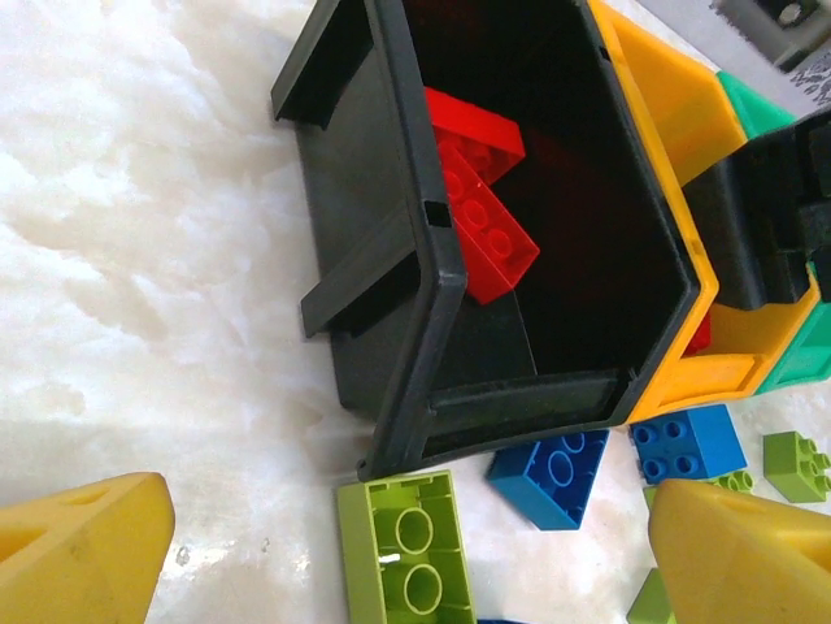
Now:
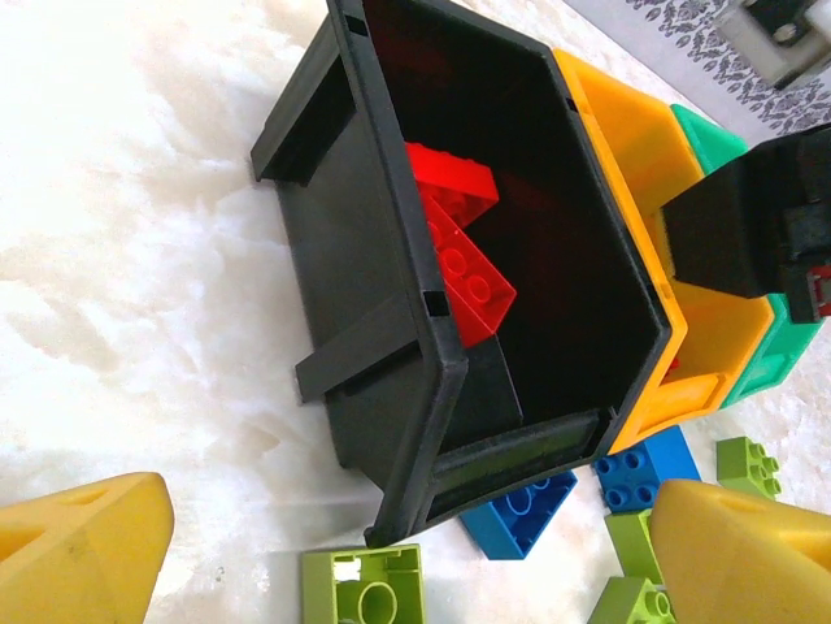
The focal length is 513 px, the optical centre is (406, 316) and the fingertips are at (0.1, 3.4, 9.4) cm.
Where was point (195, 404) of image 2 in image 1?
[241, 377]
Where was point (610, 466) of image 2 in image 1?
[650, 435]
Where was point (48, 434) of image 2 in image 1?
[104, 400]
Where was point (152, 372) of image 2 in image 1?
[199, 344]
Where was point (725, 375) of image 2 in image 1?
[762, 357]
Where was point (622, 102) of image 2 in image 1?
[663, 62]
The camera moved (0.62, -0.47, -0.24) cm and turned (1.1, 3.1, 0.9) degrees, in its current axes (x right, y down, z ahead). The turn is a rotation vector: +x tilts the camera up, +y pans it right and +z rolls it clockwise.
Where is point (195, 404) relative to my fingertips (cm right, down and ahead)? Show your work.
Match in image 1: (241, 377)
Lens distortion: small, but the parallax is too slight for a reliable depth
Depth by eye ~ 16.1 cm
Right of the camera = (x - centre x) * depth / focal length = (195 - 406) * 16.1 / 513 = -6.6 cm
Down from the camera = (y - centre y) * depth / focal length = (404 - 316) * 16.1 / 513 = 2.8 cm
From the fingertips = (right, down, depth) - fingertips = (-6.6, 2.8, 16.1) - (0.1, 3.4, 9.4) = (-6.7, -0.6, 6.7) cm
Between the fingers? no
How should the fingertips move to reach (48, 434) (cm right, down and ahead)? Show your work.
Match in image 1: (104, 400)
Lens distortion: small, but the parallax is too slight for a reliable depth
Depth by eye ~ 13.6 cm
Right of the camera = (x - centre x) * depth / focal length = (48 - 406) * 13.6 / 513 = -9.5 cm
Down from the camera = (y - centre y) * depth / focal length = (434 - 316) * 13.6 / 513 = 3.1 cm
From the fingertips = (right, down, depth) - fingertips = (-9.5, 3.1, 13.6) - (0.1, 3.4, 9.4) = (-9.6, -0.3, 4.2) cm
Between the fingers? no
